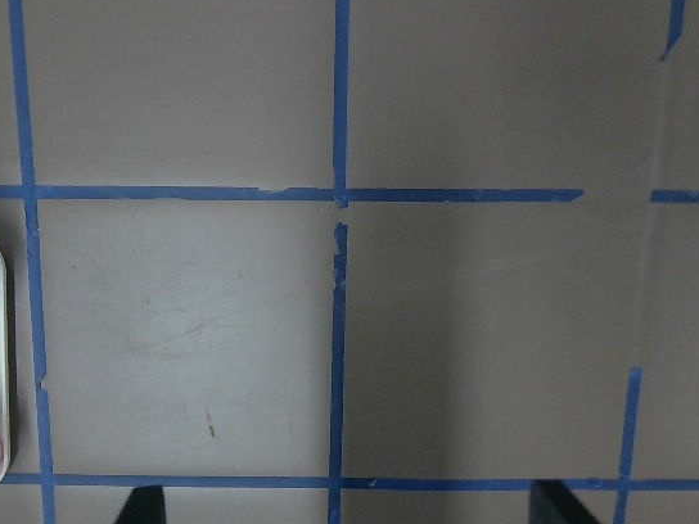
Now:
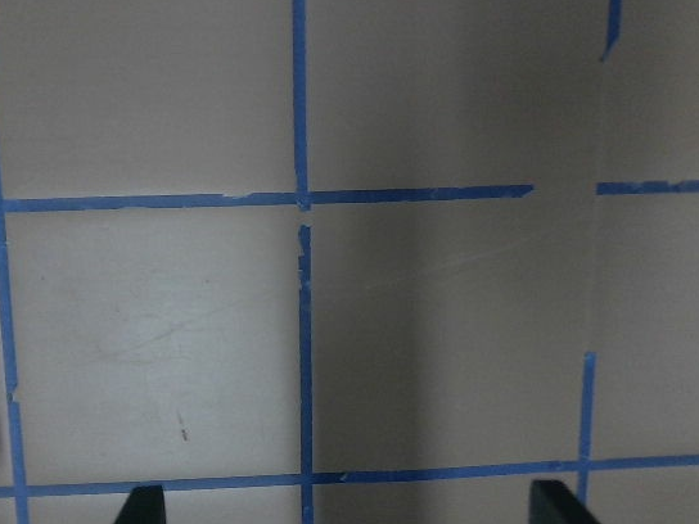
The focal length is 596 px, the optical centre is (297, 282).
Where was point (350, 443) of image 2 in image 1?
[379, 448]
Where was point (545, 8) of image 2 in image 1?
[606, 2]
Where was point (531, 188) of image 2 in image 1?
[581, 192]
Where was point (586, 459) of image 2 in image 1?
[626, 478]
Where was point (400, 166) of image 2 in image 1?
[444, 164]
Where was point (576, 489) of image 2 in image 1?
[613, 508]
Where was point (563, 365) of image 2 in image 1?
[606, 378]
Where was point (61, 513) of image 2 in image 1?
[85, 503]
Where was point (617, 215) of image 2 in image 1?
[672, 223]
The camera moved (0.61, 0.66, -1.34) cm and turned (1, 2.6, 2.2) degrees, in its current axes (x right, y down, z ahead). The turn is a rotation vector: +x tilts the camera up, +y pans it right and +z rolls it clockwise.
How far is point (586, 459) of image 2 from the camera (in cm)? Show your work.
In image 1: (626, 478)
Lens distortion: small
Corrected for the turn = (626, 478) rotated by (-1, -2.6, -2.2) degrees = (601, 473)
Parallax in x = 601 - 586 = 15 px
Pixels from centre = 601 - 297 = 304 px
Depth = (focal length * move right - pixels from centre * move ahead) / parallax = (596 * 0.61 - 304 * (-1.34)) / 15 = (363.56 - (-407.36)) / 15 = 770.92 / 15 = 51.4 cm
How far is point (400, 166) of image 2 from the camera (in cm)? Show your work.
In image 1: (444, 164)
Lens distortion: small
Corrected for the turn = (444, 164) rotated by (-1, -2.6, -2.2) degrees = (411, 171)
Parallax in x = 411 - 400 = 11 px
Pixels from centre = 411 - 297 = 114 px
Depth = (focal length * move right - pixels from centre * move ahead) / parallax = (596 * 0.61 - 114 * (-1.34)) / 11 = (363.56 - (-152.76)) / 11 = 516.32 / 11 = 46.9 cm
